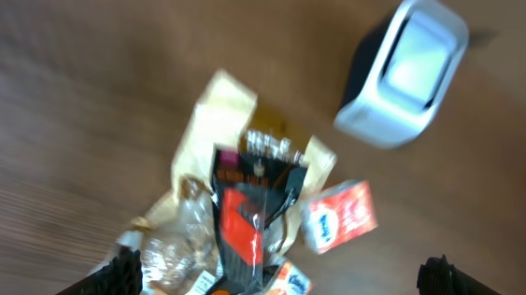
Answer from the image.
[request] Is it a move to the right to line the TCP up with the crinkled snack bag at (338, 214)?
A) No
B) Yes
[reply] B)
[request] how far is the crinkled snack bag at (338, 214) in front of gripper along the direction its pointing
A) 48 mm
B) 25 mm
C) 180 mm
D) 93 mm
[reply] C)
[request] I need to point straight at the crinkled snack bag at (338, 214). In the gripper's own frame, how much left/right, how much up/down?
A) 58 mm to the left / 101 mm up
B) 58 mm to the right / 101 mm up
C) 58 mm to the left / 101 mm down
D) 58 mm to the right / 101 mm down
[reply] D)
